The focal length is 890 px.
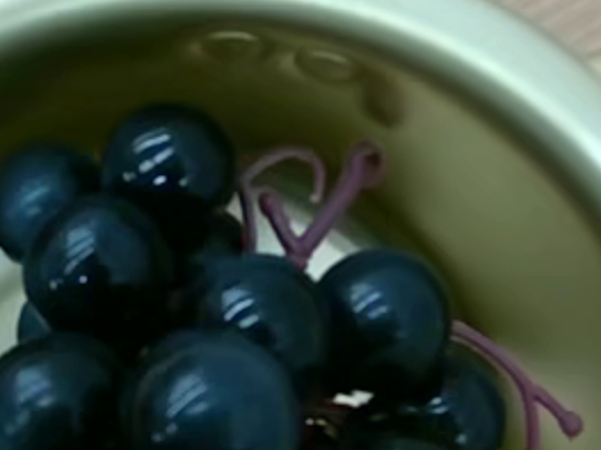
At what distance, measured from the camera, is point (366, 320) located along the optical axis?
11.7 centimetres

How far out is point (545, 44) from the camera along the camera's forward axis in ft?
0.408

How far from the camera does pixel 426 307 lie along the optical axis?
0.389 feet

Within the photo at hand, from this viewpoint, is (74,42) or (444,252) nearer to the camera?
(74,42)

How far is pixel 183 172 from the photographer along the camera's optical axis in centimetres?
11.8

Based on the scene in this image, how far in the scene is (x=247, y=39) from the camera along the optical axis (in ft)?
0.412

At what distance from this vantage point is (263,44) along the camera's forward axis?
0.127 meters

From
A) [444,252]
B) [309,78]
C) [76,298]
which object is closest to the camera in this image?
[76,298]

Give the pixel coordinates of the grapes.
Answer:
(190, 357)

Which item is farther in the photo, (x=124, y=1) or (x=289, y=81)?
(x=289, y=81)

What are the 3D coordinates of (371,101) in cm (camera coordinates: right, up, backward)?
(1.0, 1.8, -13.8)

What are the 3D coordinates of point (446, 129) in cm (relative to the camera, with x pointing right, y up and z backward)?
(2.1, 1.4, -13.5)

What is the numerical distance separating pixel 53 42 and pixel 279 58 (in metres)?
0.033

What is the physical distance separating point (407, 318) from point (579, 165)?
32 mm

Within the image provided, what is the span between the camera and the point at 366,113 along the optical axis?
0.462 feet

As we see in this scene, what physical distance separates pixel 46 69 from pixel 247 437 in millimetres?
58

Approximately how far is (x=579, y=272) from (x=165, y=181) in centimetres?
6.4

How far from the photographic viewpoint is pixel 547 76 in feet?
0.408
